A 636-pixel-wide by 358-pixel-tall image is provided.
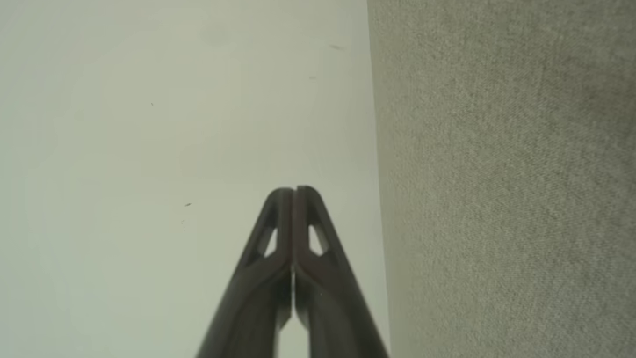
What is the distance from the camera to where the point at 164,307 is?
2.289ft

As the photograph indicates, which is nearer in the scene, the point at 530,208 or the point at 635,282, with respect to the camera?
the point at 635,282

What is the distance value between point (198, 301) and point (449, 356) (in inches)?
19.57

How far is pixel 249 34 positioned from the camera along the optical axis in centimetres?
47.7

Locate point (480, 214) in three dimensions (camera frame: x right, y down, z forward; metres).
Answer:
(0.081, 0.017, 0.219)

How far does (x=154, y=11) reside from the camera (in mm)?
445

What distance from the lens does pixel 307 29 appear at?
0.486 metres

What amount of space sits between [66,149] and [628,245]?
0.558m

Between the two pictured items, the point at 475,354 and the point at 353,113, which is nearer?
the point at 475,354

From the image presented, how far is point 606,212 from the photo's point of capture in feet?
0.451

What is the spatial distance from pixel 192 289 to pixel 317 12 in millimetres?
461

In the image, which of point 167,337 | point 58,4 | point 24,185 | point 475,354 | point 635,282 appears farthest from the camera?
point 167,337

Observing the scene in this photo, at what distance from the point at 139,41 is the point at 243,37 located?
0.373 feet

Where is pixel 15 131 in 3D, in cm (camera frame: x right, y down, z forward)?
(-35.7, -5.6, 49.3)

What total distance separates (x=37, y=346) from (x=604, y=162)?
79.0cm

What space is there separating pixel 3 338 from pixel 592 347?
0.773 metres

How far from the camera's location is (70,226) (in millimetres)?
581

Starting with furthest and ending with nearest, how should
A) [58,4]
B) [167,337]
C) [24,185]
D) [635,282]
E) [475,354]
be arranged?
[167,337], [24,185], [58,4], [475,354], [635,282]

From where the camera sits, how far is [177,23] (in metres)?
0.455

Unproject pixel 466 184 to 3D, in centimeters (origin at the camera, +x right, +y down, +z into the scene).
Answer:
(7.8, 0.3, 22.9)

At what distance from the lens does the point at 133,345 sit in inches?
28.27

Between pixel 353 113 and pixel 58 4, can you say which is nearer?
pixel 58 4

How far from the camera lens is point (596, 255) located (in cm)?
14.5
